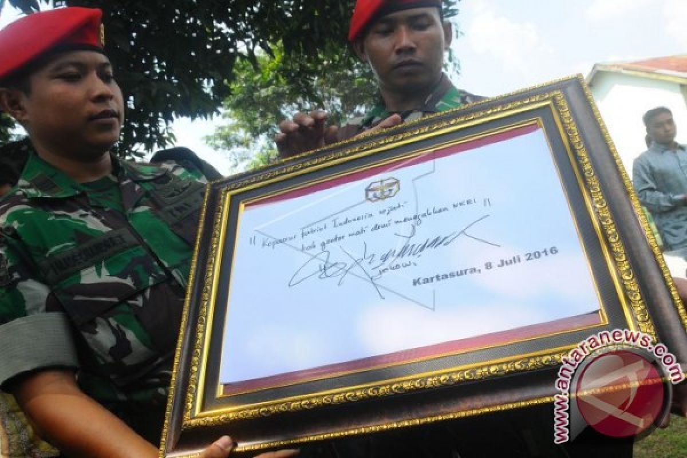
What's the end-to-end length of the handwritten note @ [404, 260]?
I'd guess 400 mm.
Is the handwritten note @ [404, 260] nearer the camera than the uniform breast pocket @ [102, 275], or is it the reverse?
The handwritten note is closer to the camera.
